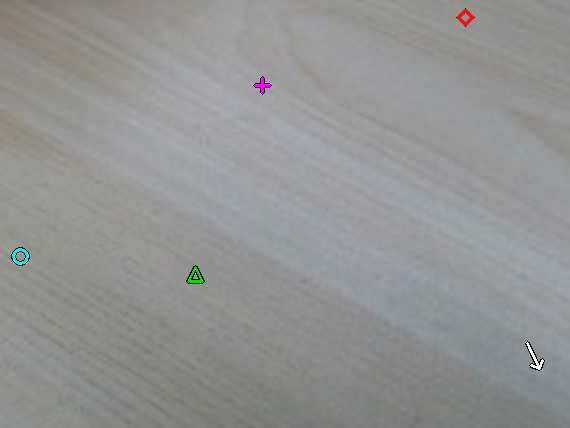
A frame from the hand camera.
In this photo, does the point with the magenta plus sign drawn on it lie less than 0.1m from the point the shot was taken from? No.
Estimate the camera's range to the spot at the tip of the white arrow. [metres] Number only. 0.158
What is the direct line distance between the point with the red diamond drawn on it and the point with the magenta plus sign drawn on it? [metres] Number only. 0.064
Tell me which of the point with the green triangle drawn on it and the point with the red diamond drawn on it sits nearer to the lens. point with the green triangle drawn on it
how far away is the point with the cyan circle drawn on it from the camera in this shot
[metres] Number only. 0.169
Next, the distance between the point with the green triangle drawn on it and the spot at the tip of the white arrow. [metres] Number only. 0.080
